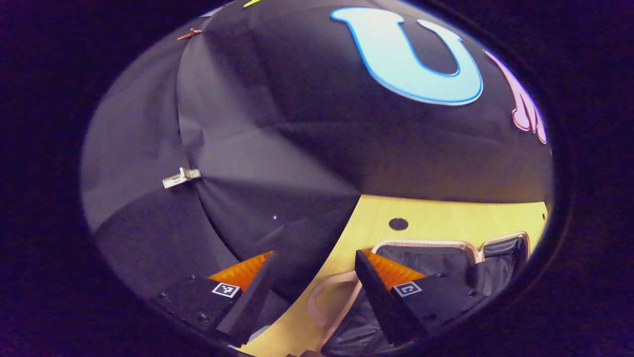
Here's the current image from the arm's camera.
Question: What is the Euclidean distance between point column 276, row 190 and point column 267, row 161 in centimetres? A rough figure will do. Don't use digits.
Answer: Nine centimetres

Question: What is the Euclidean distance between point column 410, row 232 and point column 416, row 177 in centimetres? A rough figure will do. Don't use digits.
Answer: Seventeen centimetres

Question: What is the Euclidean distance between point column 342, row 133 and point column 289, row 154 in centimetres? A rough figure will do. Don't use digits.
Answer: Fourteen centimetres

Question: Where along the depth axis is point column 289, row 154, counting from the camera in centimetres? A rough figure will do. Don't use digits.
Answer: Thirty-nine centimetres

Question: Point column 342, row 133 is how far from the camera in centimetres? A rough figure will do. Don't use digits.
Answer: Thirty-six centimetres

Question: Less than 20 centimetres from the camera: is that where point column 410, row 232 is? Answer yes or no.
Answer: No

